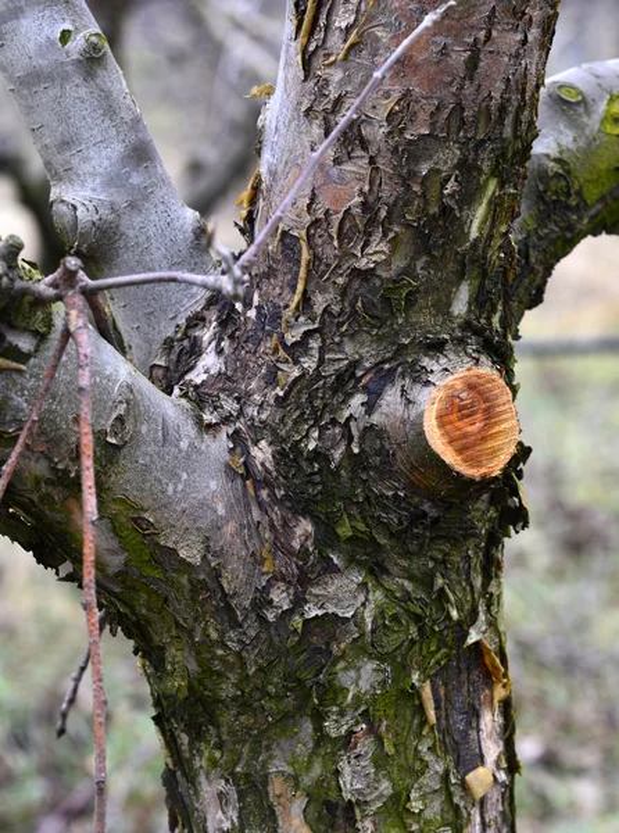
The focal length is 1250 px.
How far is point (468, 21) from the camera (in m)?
0.519
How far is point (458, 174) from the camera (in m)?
0.536
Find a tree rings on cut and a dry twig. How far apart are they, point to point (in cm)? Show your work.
Tree rings on cut: at (472, 424), depth: about 53.2 cm
Dry twig: at (75, 683), depth: about 62.0 cm
Gap in the image plane: about 22.7 cm
Depth gap = 62.0 - 53.2 = 8.8 cm
Total distance = sqrt(gap in the image plane^2 + depth gap^2) = sqrt(22.7^2 + 8.8^2) = 24.3 cm
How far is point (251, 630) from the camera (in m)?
0.557
